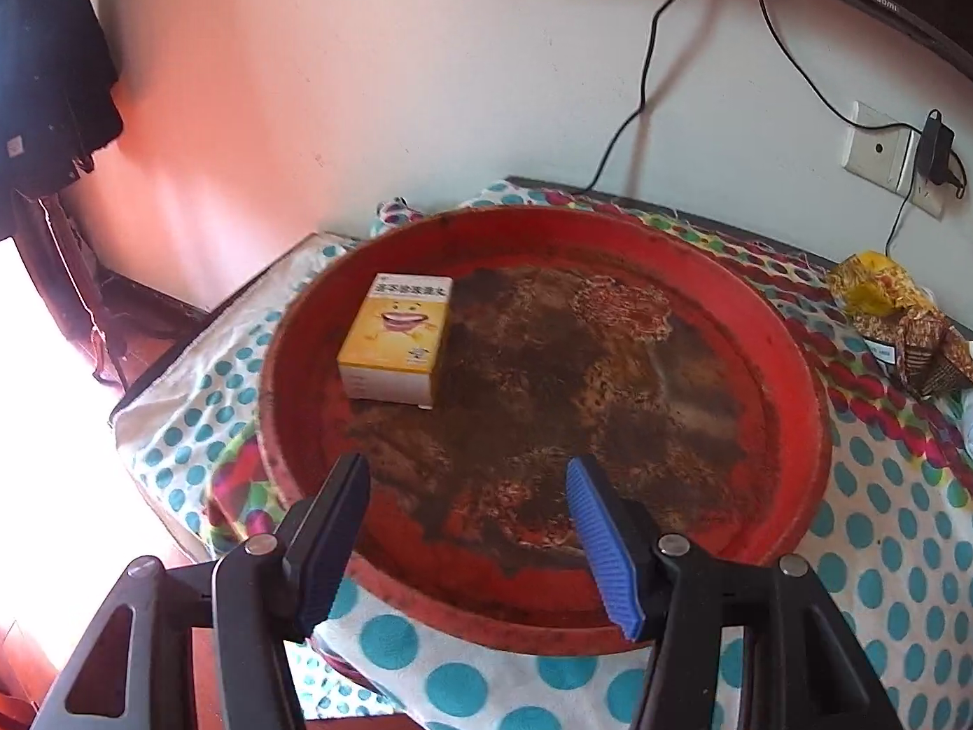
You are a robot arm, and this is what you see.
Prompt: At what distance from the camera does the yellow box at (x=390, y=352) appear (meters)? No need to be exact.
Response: It's about 0.23 m away.

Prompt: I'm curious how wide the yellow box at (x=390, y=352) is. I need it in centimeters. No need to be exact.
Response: Around 5 cm, I'd say.

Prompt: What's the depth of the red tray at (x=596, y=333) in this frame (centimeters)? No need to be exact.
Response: Somewhere near 29 cm.

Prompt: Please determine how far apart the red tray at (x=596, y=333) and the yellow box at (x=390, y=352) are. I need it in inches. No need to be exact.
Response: It comes to 6 in.

